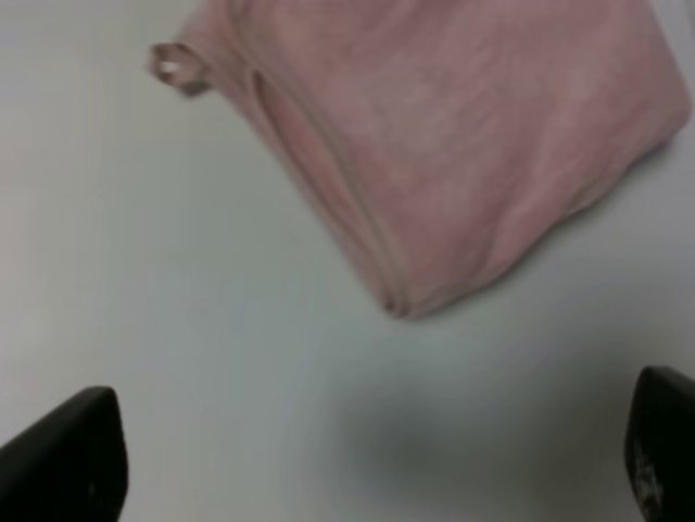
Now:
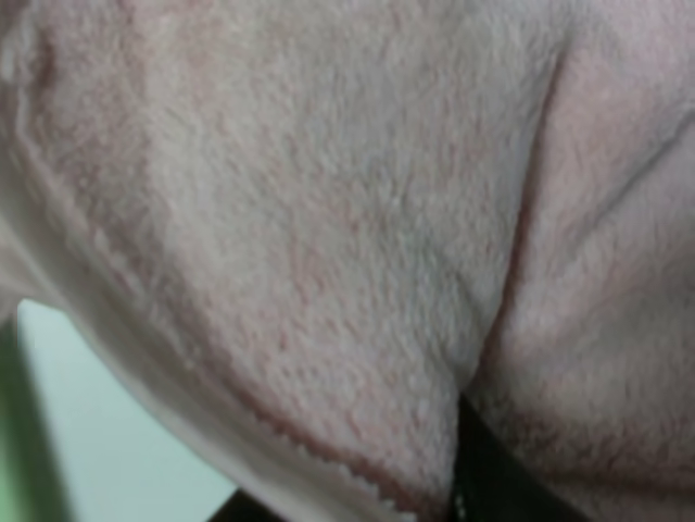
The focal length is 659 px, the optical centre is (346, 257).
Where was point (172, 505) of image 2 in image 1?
out of view
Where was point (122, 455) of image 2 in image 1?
out of view
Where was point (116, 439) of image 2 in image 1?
out of view
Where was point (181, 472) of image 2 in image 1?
out of view
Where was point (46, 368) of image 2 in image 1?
out of view
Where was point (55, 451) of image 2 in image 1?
out of view
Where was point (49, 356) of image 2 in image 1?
out of view
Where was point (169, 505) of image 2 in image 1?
out of view
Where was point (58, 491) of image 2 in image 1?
out of view
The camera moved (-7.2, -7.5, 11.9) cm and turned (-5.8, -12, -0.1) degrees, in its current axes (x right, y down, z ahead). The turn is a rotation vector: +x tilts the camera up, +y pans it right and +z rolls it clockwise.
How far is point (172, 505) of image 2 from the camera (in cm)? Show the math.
Match in image 1: out of view, so can't triangulate
Depth by eye ≈ 18.3 cm
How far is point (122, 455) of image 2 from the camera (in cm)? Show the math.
Match in image 1: out of view, so can't triangulate
Depth by eye ≈ 18.3 cm
